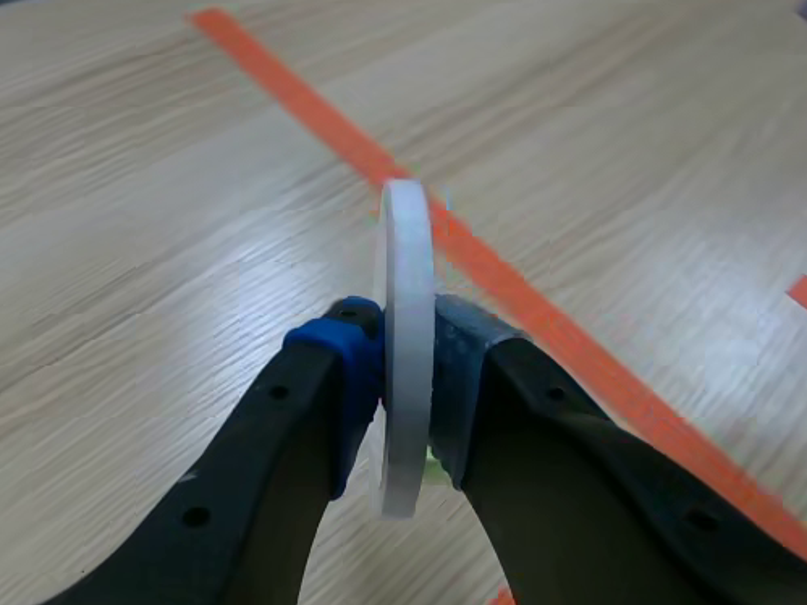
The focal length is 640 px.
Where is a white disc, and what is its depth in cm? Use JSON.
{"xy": [405, 258], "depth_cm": 10.8}
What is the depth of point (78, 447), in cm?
21.9
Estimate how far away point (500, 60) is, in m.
0.367
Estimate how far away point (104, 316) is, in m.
0.248
